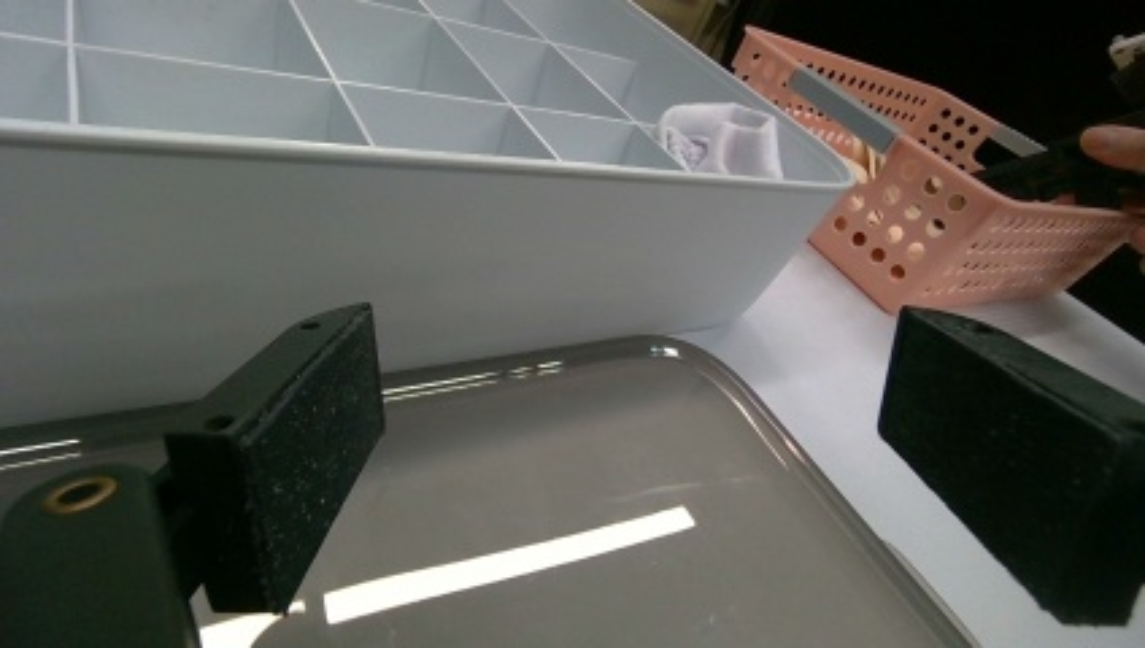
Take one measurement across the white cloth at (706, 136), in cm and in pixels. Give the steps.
Actual span ≈ 4.9 cm
Edge pixels: (656, 132), (775, 142)
Span in pixels = √((775 - 656)² + (142 - 132)²) = 119 px
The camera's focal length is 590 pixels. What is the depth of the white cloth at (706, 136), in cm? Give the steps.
Distance from the camera = focal length · actual span / span in pixels = 590 · 4.9 / 119 = 24.3 cm
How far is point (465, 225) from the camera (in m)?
0.137
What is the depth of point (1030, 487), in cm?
7.2
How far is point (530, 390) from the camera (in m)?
0.186
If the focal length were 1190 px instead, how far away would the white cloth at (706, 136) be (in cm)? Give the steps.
Distance from the camera = focal length · actual span / span in pixels = 1190 · 4.9 / 119 = 49.0 cm
